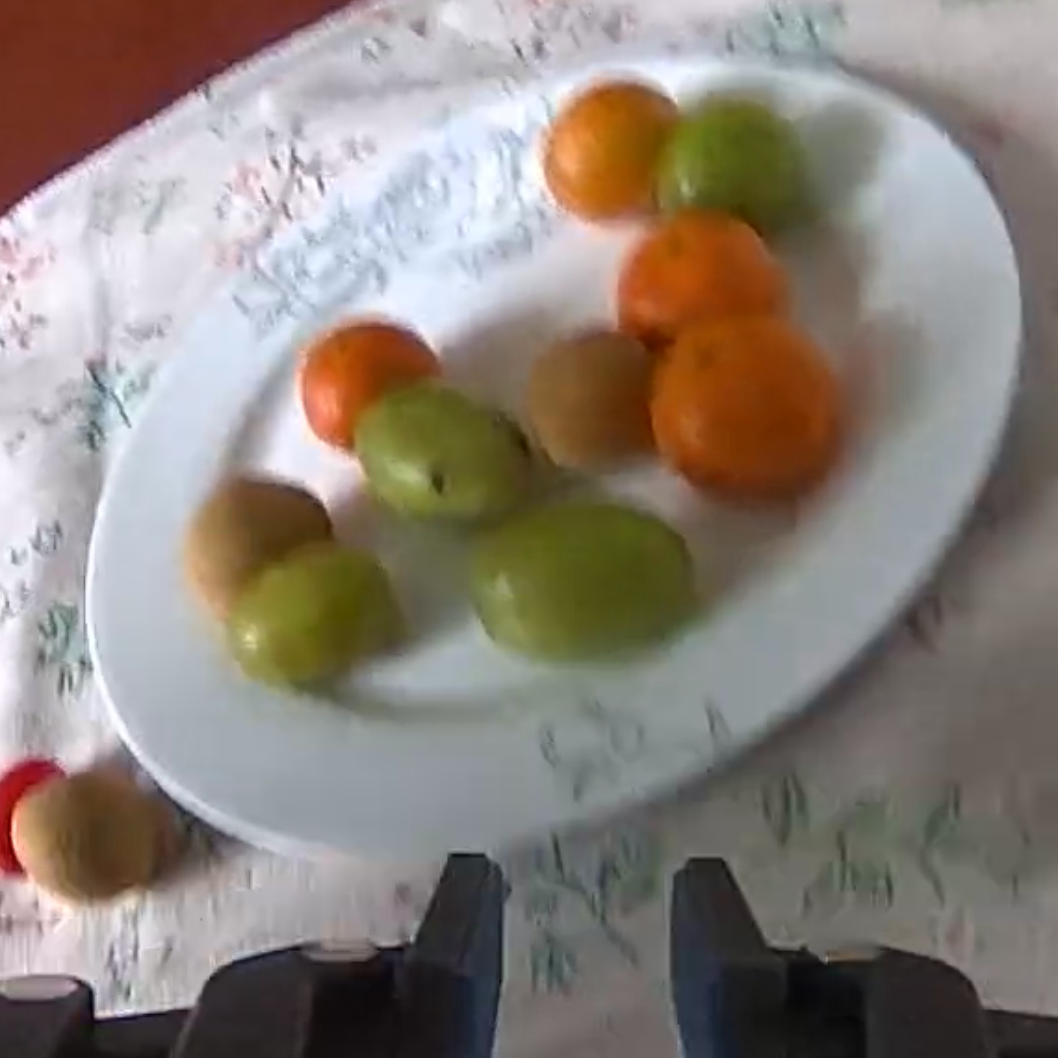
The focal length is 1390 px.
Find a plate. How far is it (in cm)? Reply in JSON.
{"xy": [776, 619], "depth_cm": 22.2}
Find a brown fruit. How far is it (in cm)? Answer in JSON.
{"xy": [99, 836], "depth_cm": 25.2}
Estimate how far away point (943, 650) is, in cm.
21.6
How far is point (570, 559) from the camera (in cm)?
22.7
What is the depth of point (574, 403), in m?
0.252
